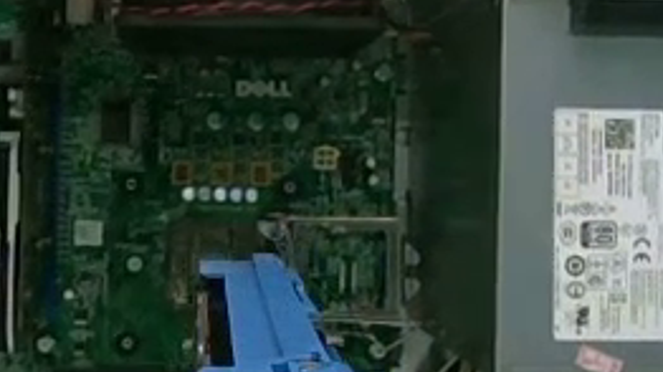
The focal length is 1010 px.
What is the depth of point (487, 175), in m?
0.353
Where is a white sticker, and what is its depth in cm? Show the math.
Location: (613, 155)
Edge pixels: (614, 341), (617, 110)
Size in pixels = √((617 - 614)² + (341 - 110)²) = 231 px
Physical size ≈ 7.7 cm
Depth = focal length × physical size / size in pixels = 1010 × 7.7 / 231 = 33.7 cm
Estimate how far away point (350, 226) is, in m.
0.471
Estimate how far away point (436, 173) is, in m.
0.430
